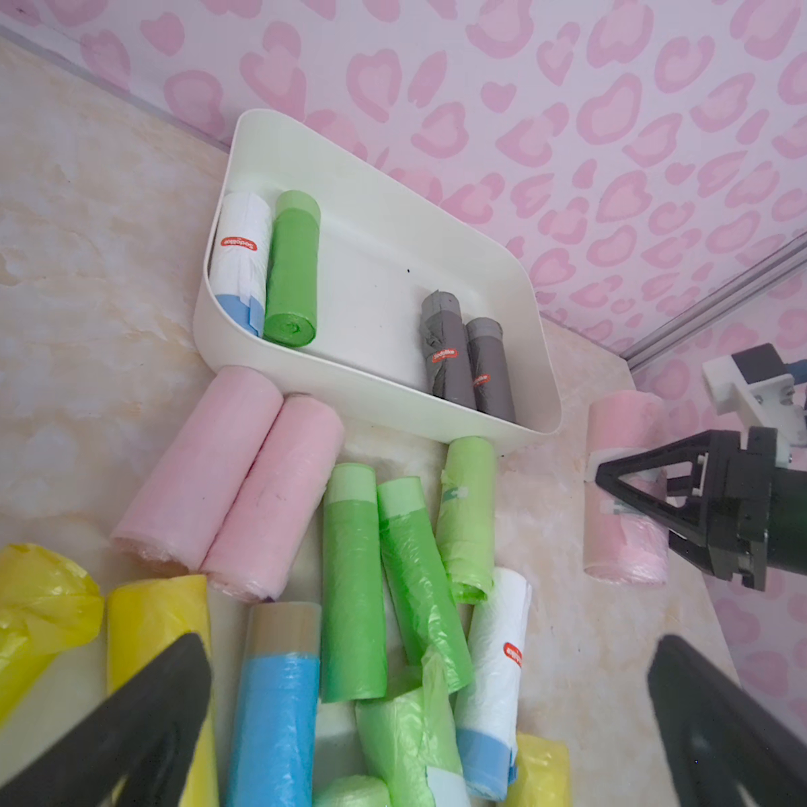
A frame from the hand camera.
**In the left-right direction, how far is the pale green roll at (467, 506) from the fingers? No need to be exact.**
3 centimeters to the right, approximately.

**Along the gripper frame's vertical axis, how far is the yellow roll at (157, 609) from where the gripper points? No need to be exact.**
It's 10 centimeters down.

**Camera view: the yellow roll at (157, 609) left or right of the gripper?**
The answer is left.

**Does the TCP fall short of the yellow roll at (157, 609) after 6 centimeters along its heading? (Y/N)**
Y.

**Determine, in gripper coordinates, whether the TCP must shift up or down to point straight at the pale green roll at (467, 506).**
Shift down.

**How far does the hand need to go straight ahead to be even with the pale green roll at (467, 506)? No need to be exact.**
25 centimeters ahead.

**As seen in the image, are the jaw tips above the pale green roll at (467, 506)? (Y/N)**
N.

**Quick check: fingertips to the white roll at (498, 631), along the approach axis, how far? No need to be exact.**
About 17 centimeters along the axis.

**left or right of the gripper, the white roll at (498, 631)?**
Easy: right.

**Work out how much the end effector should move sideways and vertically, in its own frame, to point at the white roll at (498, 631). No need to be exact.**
You'd move 5 centimeters to the right and 22 centimeters down.

